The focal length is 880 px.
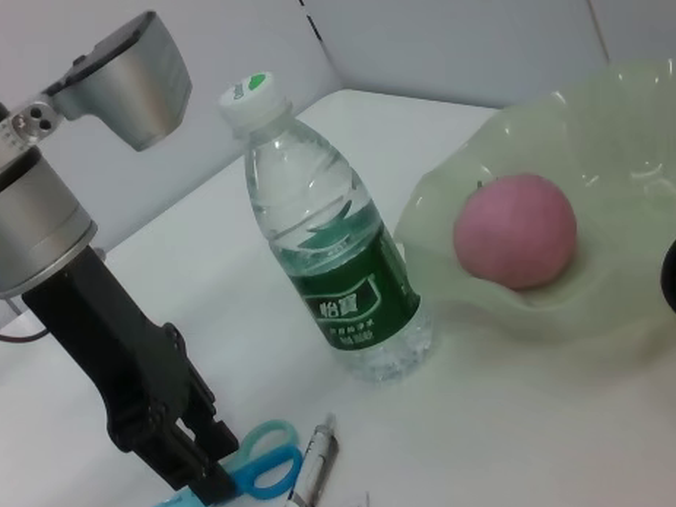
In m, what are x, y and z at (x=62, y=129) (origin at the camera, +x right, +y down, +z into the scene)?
(-0.256, -0.115, 0.821)

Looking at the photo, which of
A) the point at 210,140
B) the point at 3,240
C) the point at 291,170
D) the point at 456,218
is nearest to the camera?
the point at 3,240

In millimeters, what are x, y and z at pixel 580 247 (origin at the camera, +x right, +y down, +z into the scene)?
(138, -3, 509)

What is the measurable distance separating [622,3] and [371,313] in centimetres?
24.6

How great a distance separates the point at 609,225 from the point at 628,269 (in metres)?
0.128

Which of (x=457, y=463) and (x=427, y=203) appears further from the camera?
(x=427, y=203)

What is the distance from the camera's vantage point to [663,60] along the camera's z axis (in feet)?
1.730

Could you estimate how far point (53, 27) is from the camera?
2.608 feet

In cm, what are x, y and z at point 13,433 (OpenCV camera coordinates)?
(-23.8, 13.2, 64.7)

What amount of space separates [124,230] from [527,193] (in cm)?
50.7

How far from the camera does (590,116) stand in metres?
0.547

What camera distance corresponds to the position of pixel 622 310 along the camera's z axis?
0.434m

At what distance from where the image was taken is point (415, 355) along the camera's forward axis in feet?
1.608

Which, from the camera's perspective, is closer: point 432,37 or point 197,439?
point 197,439

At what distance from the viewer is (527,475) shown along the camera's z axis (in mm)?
396

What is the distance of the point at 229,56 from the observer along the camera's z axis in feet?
2.904

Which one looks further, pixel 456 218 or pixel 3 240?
pixel 456 218

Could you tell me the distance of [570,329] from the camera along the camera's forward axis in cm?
44.8

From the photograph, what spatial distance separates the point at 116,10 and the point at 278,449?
0.500m

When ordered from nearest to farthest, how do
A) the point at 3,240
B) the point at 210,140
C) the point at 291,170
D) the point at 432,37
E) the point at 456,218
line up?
1. the point at 3,240
2. the point at 291,170
3. the point at 456,218
4. the point at 432,37
5. the point at 210,140

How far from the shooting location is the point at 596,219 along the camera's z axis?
1.721 ft

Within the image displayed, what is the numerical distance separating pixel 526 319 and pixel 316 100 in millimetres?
562

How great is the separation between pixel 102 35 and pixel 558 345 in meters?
0.548
